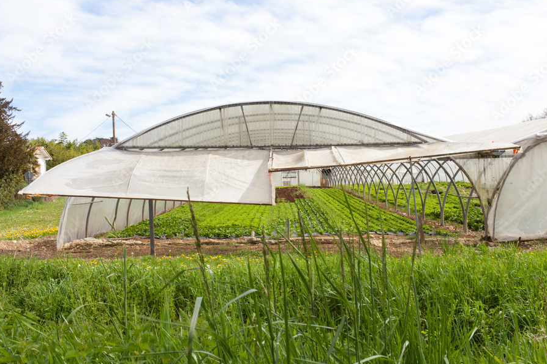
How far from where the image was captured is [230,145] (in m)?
10.3

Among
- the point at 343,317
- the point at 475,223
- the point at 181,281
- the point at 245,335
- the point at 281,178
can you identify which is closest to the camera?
the point at 343,317

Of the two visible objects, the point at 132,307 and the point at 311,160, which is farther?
the point at 311,160

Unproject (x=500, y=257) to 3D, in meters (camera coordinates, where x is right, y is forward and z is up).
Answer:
(3.35, 4.93, -1.11)

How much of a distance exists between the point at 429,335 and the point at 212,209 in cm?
1684

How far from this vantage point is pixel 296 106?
411 inches

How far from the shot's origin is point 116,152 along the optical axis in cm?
1056

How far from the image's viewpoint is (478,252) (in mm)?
5679

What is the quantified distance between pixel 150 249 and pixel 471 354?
859cm

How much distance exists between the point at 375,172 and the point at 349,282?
15418mm

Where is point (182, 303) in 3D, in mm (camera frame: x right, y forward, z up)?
(-1047, 3947, -1408)

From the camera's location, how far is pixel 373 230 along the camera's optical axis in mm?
11003

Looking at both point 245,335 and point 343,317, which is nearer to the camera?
point 343,317

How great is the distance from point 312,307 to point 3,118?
28.5m

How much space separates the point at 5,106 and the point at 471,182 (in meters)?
28.0

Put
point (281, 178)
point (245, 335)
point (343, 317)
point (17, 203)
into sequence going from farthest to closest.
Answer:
point (281, 178)
point (17, 203)
point (245, 335)
point (343, 317)

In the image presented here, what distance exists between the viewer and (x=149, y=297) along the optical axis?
13.6 ft

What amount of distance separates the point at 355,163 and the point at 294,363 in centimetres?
616

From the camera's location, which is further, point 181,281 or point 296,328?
point 181,281

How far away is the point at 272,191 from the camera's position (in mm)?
7486

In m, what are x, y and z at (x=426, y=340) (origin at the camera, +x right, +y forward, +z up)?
(0.82, 1.79, -0.85)

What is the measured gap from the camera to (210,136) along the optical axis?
10554mm

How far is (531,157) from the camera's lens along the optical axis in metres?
9.14
